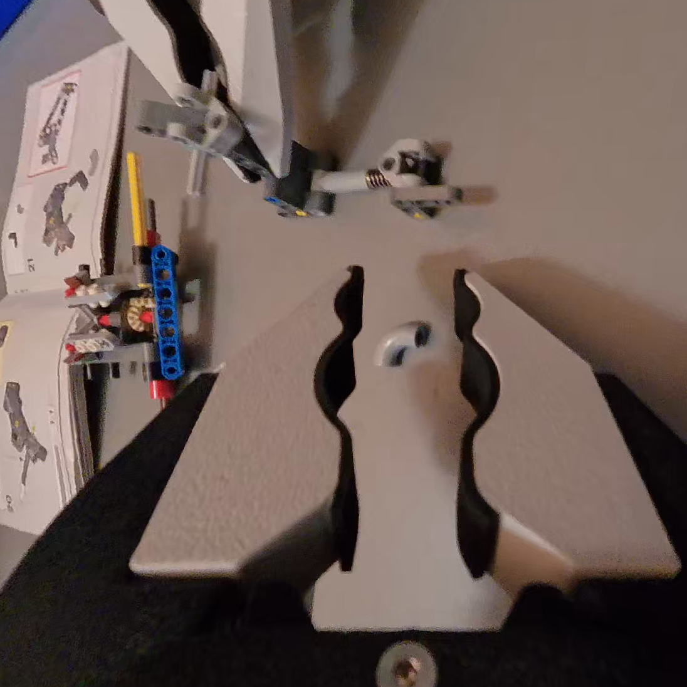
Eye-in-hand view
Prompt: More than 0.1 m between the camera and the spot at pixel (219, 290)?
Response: yes

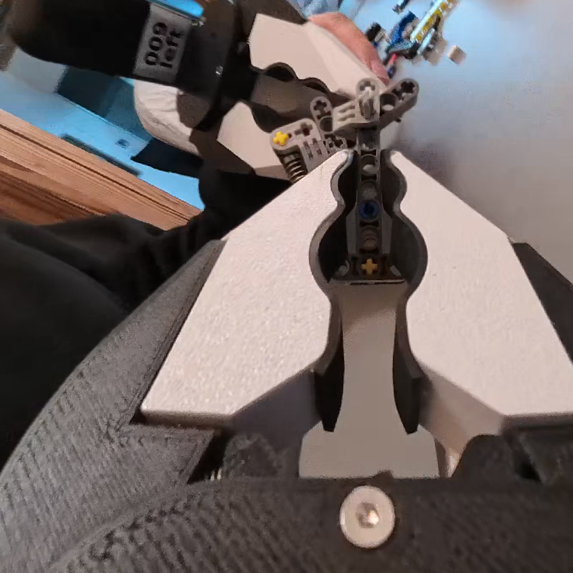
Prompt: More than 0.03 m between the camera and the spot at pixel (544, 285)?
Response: yes

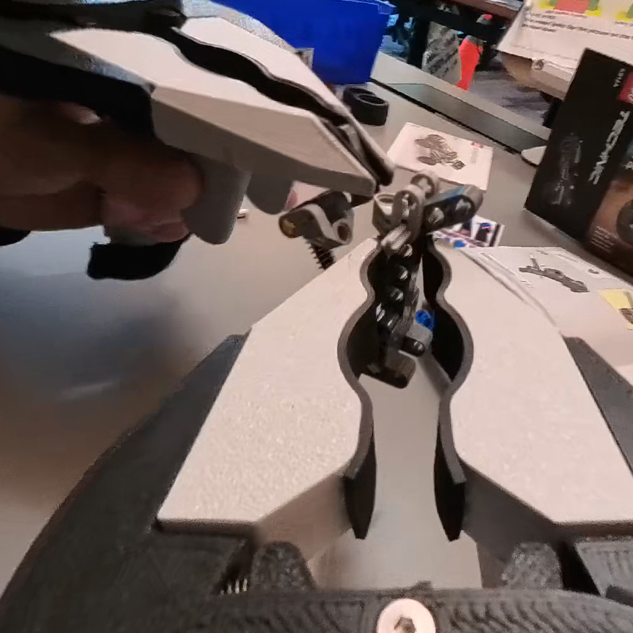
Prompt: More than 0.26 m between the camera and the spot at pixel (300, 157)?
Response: no

